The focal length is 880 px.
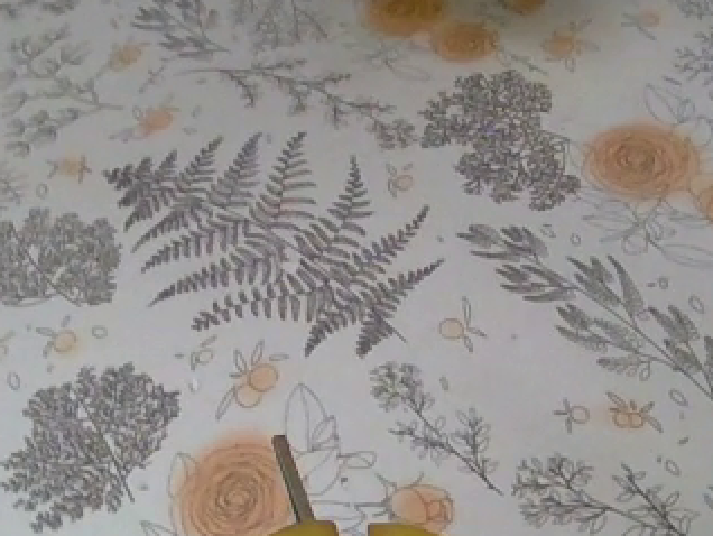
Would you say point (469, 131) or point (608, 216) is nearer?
point (608, 216)

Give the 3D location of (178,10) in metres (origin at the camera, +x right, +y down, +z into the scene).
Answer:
(-0.094, -0.136, 0.455)

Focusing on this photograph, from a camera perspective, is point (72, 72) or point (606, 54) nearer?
point (606, 54)

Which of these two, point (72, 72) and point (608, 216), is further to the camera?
point (72, 72)

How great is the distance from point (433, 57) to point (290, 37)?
0.07 m

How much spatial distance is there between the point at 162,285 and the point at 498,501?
0.497 ft

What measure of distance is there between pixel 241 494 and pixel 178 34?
0.26 metres

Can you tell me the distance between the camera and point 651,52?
37.4cm

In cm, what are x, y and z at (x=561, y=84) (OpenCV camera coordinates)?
(8.7, -7.8, 37.1)

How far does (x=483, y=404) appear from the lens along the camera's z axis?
283mm

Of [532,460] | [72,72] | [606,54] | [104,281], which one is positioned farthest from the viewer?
[72,72]

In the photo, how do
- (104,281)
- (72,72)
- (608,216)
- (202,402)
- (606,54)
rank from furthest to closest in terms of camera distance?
(72,72), (606,54), (104,281), (608,216), (202,402)

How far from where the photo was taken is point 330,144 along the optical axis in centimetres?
37.1

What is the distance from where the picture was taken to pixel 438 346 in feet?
0.98

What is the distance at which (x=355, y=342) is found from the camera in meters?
0.31

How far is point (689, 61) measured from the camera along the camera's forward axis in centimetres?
36.8

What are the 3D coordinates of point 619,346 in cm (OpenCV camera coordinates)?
(8.6, 2.5, 28.8)

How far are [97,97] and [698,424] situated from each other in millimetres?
304

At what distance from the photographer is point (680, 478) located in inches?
10.15

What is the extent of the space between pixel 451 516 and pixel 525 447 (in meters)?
0.03

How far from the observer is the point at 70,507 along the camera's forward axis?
283mm

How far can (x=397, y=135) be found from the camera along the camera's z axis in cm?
36.8

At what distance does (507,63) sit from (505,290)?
125 mm
